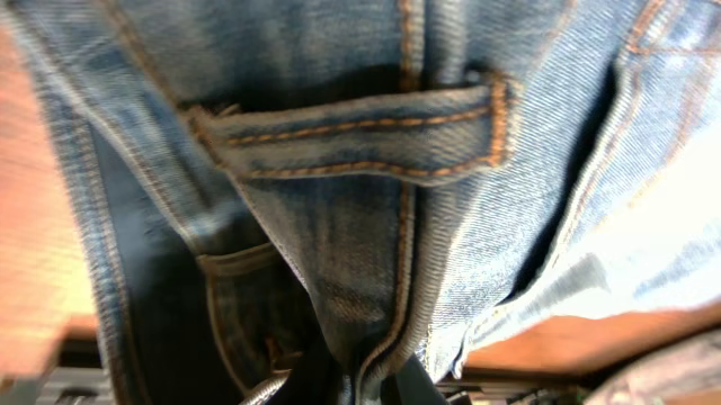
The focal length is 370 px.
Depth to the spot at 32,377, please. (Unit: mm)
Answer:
I'd say 213mm.
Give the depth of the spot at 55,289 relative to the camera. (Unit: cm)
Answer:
16.8cm or so.
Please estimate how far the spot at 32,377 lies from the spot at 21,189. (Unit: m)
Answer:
Close to 0.155m.
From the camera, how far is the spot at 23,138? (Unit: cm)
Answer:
Around 11.6cm.
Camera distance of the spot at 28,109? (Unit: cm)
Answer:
11.0cm or so.
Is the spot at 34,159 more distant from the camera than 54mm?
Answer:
yes
